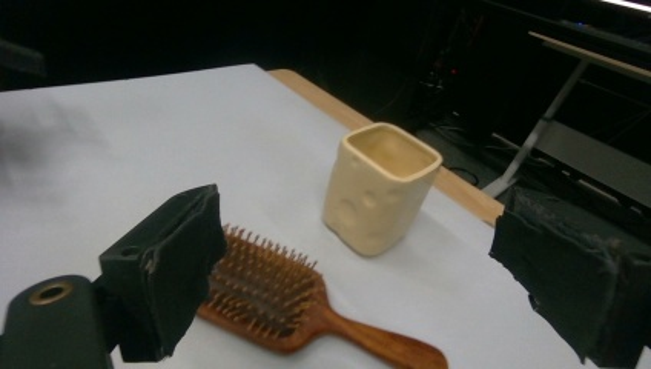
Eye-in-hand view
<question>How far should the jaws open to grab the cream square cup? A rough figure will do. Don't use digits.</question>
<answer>ninety-seven millimetres</answer>
